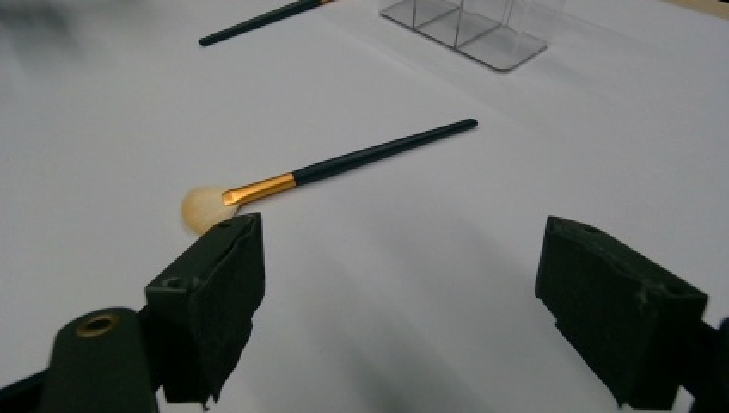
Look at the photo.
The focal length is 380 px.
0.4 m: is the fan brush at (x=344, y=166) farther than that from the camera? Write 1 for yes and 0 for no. 0
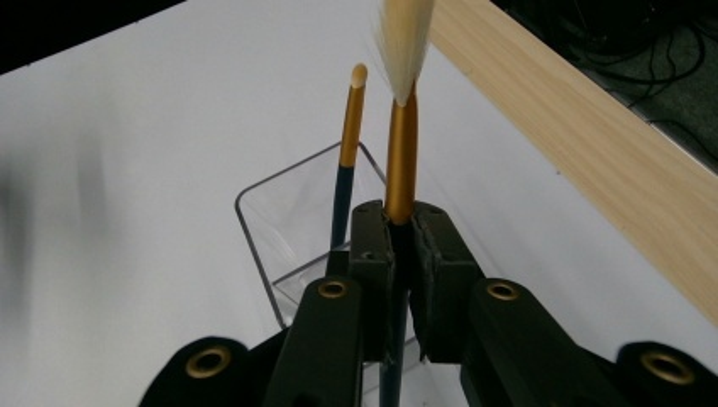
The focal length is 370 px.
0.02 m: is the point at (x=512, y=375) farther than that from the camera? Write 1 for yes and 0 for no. 1
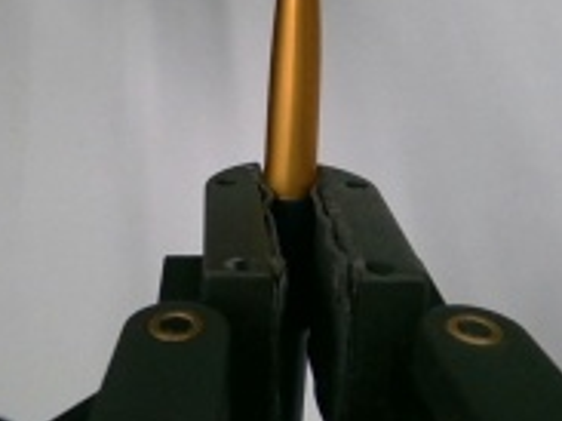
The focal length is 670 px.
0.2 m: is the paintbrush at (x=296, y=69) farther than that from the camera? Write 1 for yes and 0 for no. 0
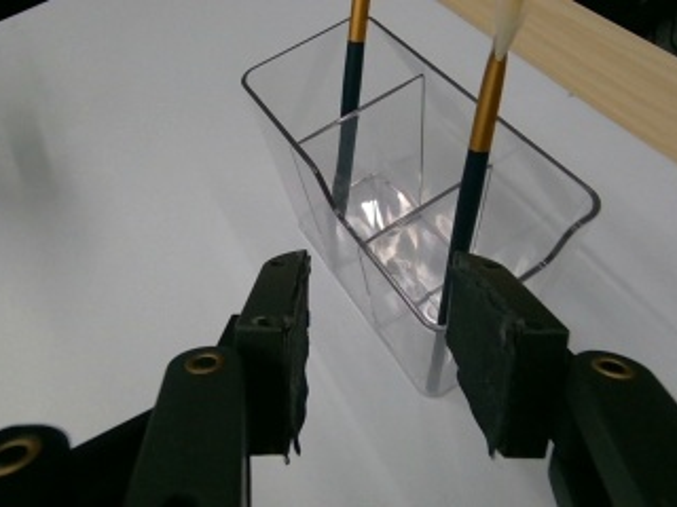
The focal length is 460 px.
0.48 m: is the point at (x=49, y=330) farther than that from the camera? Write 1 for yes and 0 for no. 0
